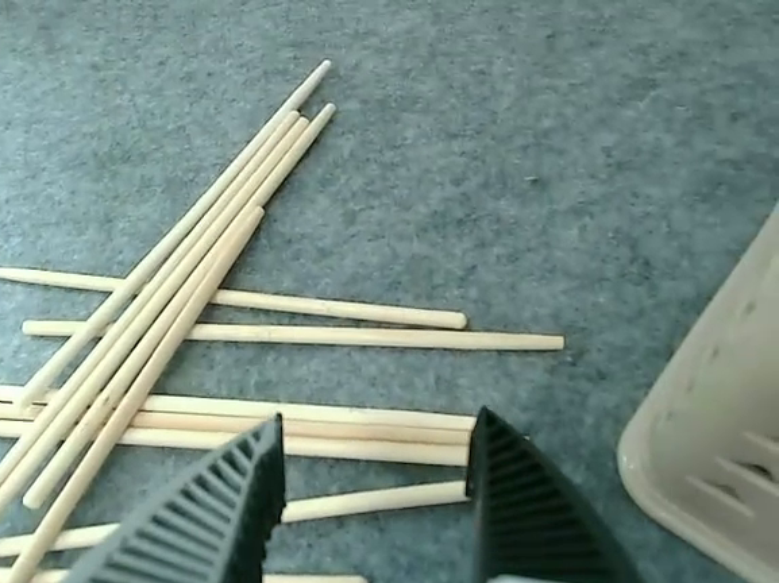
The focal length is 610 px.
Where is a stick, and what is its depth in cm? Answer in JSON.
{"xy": [153, 259], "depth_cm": 22.7}
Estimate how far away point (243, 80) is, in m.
0.282
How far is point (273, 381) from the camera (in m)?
0.199
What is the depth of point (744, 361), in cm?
11.4
